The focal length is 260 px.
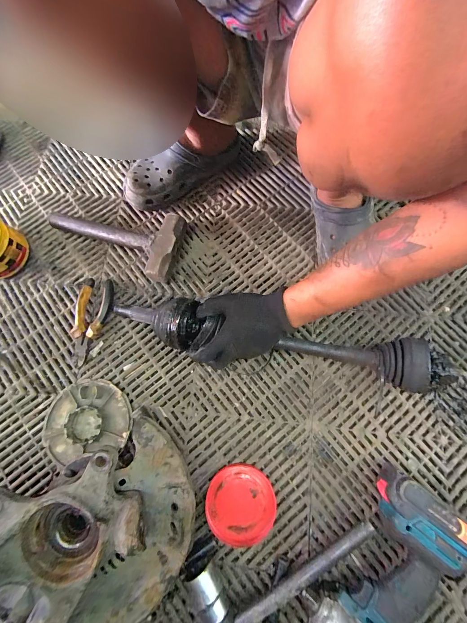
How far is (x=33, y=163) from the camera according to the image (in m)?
0.57

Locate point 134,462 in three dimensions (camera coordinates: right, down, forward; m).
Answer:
(-0.125, 0.190, 0.330)

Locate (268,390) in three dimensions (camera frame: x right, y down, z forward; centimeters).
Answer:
(5.9, 13.3, 44.0)

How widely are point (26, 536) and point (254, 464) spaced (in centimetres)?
29.1

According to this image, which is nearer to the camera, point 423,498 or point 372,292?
point 372,292

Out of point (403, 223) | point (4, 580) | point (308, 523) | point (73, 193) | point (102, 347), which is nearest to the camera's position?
point (403, 223)

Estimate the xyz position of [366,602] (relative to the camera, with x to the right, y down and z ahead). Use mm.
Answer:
(162, 357, 320)

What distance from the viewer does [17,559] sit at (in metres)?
0.29

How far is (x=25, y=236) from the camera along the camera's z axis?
0.51 meters

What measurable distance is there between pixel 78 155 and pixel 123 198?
0.492ft

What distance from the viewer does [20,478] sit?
1.319 ft

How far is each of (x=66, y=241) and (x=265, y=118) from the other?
428mm

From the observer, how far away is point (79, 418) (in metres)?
0.42

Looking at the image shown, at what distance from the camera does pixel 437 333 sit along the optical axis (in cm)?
45.1

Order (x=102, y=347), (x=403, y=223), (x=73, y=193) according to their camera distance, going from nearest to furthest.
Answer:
1. (x=403, y=223)
2. (x=102, y=347)
3. (x=73, y=193)

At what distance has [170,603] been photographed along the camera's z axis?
0.36m

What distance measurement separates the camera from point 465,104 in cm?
10.9

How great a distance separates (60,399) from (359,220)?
573 mm

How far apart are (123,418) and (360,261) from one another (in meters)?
0.41

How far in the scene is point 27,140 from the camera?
1.921ft

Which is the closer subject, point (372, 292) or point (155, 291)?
point (372, 292)

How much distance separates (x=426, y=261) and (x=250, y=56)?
0.985 feet

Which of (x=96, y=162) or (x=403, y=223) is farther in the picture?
(x=96, y=162)
